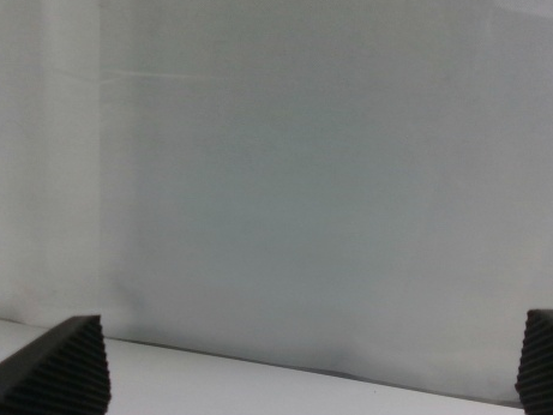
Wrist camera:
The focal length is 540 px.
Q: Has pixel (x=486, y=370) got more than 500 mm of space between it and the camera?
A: Yes.
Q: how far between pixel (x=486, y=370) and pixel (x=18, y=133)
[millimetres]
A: 562 mm.
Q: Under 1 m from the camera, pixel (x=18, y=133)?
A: Yes.
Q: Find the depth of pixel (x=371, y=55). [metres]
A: 0.490 m.
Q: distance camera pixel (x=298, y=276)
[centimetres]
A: 58.6 cm.
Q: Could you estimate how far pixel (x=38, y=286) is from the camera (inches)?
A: 24.3 in.
